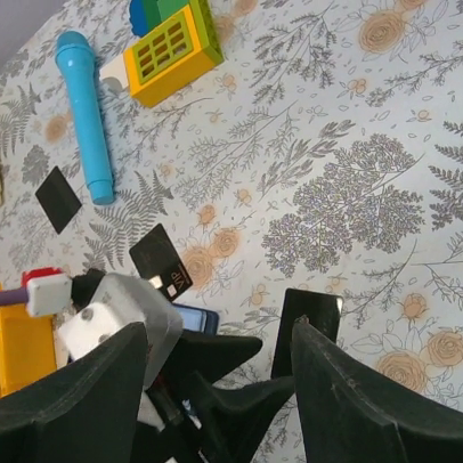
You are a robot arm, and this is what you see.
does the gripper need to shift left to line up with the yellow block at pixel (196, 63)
Yes
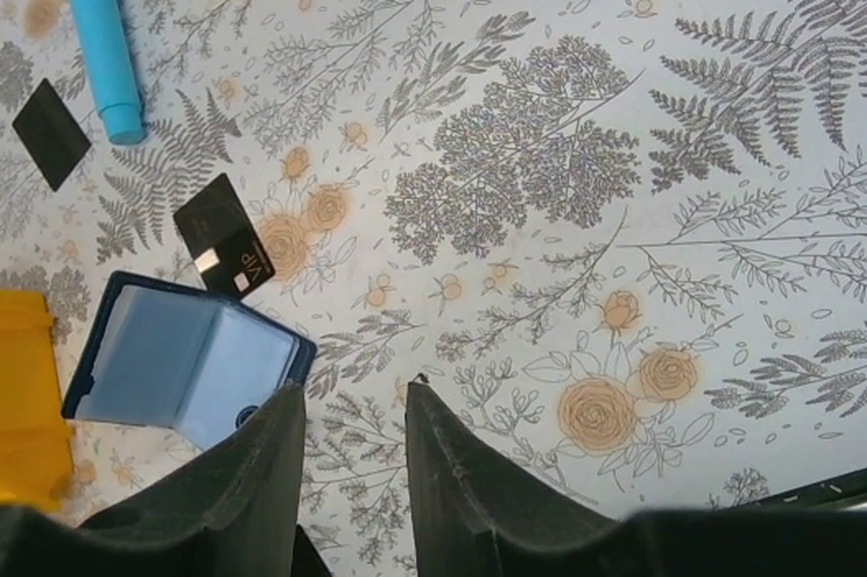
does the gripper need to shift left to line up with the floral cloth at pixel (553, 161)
No
